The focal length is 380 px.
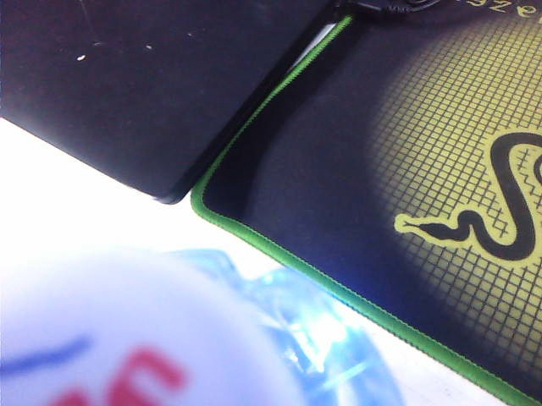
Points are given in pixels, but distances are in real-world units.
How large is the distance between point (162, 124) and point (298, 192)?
0.211 ft

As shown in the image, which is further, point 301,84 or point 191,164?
point 301,84

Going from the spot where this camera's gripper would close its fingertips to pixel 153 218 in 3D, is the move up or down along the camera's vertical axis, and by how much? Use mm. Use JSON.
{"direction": "up", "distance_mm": 30}

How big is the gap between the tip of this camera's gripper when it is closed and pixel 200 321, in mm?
41

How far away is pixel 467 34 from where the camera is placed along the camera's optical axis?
0.695ft

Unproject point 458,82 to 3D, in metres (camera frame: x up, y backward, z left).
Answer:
(0.059, -0.192, -0.091)

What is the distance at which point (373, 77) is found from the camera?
0.198 m

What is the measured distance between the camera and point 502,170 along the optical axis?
16.2 cm

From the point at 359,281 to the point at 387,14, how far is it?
165mm

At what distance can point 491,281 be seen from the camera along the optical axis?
0.452ft

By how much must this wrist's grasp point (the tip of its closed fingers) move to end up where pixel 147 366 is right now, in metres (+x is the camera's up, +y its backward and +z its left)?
(-0.017, -0.030, 0.033)

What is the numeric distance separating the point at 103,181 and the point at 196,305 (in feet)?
0.223

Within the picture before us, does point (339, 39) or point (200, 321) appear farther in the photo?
point (339, 39)

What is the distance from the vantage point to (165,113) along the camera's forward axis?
16.5 cm

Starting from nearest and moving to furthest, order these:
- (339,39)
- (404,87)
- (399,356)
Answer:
(399,356) < (404,87) < (339,39)

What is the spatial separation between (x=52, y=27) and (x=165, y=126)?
0.311 feet

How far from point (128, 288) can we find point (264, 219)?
5.7cm

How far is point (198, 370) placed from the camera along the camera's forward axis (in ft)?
0.409

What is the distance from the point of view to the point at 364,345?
0.421 feet

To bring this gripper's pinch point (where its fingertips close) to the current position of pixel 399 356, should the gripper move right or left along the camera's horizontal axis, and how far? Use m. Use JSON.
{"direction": "right", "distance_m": 0.049}

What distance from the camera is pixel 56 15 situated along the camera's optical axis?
7.93 inches

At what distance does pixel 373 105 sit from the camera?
0.617 ft

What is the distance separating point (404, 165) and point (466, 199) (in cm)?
2.8

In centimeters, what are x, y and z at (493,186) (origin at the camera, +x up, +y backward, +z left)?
(0.6, -15.9, -8.9)

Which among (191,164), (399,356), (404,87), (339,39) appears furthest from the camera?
(339,39)

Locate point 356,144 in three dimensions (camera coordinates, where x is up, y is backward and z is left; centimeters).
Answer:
(2.6, -17.6, -3.7)

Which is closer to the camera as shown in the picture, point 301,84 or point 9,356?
point 9,356
